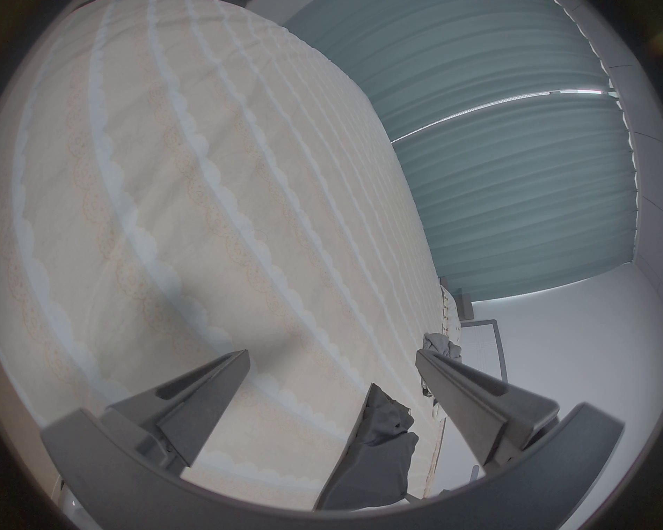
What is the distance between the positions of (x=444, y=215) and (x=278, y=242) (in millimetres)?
1580

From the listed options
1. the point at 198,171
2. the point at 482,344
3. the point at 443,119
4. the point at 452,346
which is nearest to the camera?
the point at 198,171

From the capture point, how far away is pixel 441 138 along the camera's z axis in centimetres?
104.8

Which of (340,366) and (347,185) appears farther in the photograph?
(347,185)

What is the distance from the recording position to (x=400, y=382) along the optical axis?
14.19 inches

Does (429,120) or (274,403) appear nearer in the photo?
(274,403)

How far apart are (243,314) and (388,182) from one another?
65.4 centimetres

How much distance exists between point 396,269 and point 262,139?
0.409 metres

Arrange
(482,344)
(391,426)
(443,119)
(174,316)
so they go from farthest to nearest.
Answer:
(482,344) > (443,119) > (391,426) > (174,316)

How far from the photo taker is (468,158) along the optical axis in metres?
1.026

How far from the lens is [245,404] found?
0.113m

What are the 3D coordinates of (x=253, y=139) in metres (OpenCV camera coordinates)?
(-0.086, -0.139, 0.167)

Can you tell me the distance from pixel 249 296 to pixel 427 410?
82.9cm

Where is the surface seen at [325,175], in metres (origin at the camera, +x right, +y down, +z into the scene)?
(-0.010, -0.140, 0.268)

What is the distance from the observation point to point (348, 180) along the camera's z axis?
331mm

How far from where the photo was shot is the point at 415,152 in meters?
1.187

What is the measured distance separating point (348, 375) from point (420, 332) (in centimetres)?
46.5

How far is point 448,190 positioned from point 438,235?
1.309 feet

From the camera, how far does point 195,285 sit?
4.28 inches

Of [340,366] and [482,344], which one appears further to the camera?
[482,344]

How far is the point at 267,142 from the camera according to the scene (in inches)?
7.22

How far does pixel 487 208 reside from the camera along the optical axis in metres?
1.130

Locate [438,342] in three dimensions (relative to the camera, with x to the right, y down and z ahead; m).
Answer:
(0.395, 0.285, 0.580)
